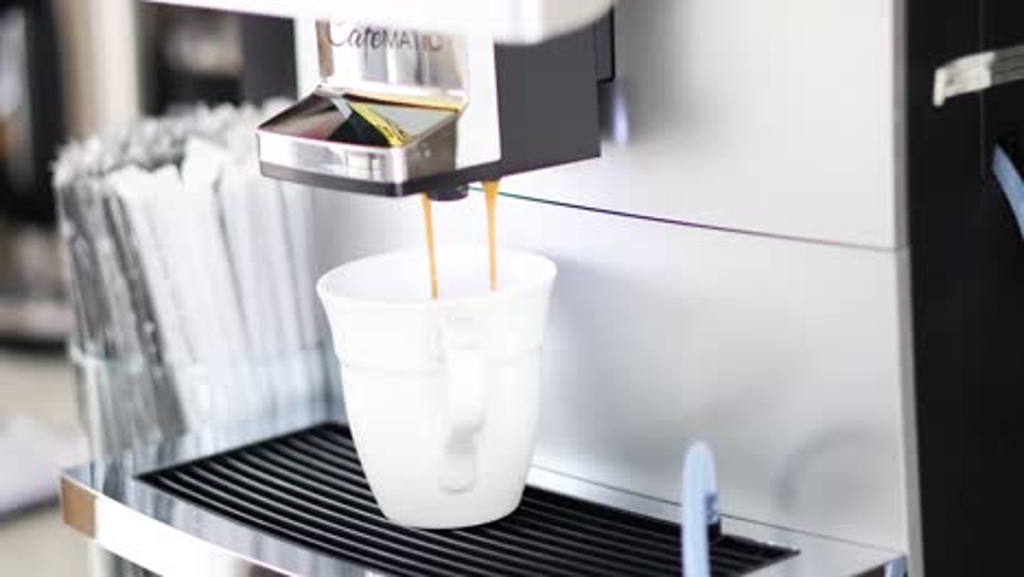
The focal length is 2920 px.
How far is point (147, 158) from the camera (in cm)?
115.9
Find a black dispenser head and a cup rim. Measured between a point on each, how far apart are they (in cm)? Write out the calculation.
Black dispenser head: at (434, 110), depth ~ 96.1 cm
Cup rim: at (443, 300), depth ~ 96.0 cm
Gap across the image ~ 6.3 cm
Depth gap = 96.1 - 96.0 = 0.1 cm
Distance = sqrt(gap across the image**2 + depth gap**2) = sqrt(6.3**2 + 0.1**2) = 6.3 cm
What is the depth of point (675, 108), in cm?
98.6
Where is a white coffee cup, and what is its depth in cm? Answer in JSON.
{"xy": [440, 379], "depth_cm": 96.5}
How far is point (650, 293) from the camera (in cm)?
101.0
